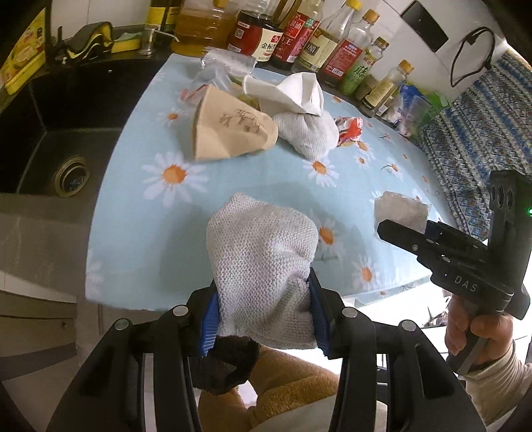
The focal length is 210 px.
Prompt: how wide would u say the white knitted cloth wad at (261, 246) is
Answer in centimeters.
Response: 5.1

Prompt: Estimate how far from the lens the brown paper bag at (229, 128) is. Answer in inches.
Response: 7.0

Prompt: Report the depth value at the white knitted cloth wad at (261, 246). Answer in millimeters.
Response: 103

